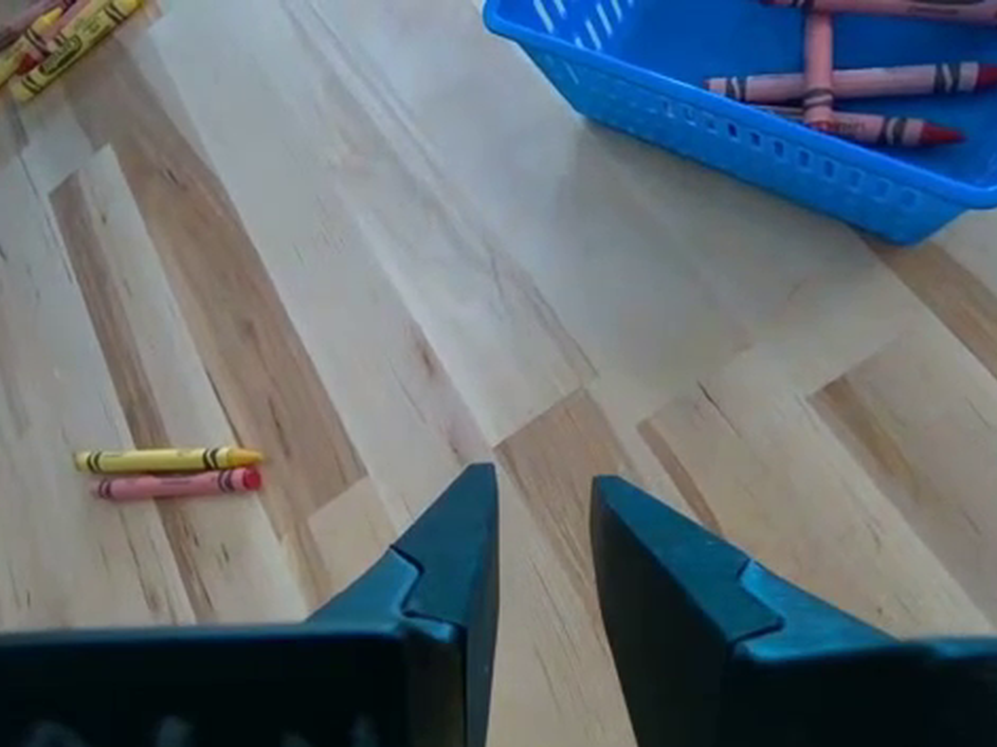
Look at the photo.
> Rejecting the object shown higher in the frame, which of the yellow crayon at (132,462) or the red crayon at (936,77) would be chosen?
The yellow crayon
> If the arm on the image's right takes whichever of the two is further right, which does it take, the pink crayon at (240,479) or the red crayon at (936,77)?
The red crayon
> Looking through the wrist camera, on which side of the gripper would you find the red crayon at (936,77): left or right?
Right
